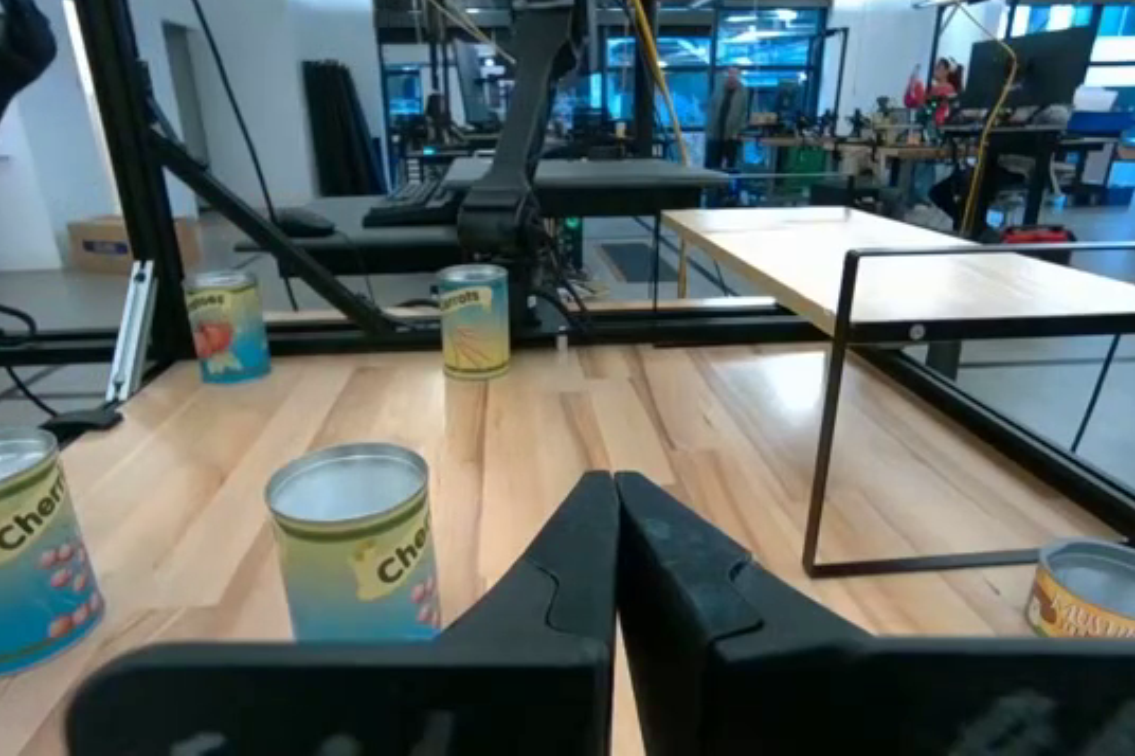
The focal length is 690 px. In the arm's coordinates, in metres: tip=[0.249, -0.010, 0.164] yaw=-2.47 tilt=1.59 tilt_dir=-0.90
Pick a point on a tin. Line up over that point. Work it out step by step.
Tin: pixel (1106, 594)
Where the gripper would land: below the picture
Gap right in the picture ~ 0.253 m
Gap up in the picture ~ 0.174 m
Picture right, in the arm's axes = (cos(yaw), sin(yaw)) = (cos(-2.47), sin(-2.47)) = (-0.783, -0.622)
Picture up, in the arm's axes = (-sin(yaw), cos(yaw)) = (0.622, -0.783)
Move = gap right * picture right + gap up * picture up = 0.253 * (-0.783, -0.622) + 0.174 * (0.622, -0.783) = (-0.090, -0.294) m
Target = tip + move = (0.249, -0.010) + (-0.090, -0.294) = (0.159, -0.304) m
Distance to move = sqrt((-0.090)**2 + (-0.294)**2) = 0.307 m
Lined up to begin with (within 0.02 m)? 0.307 >= 0.02, so no
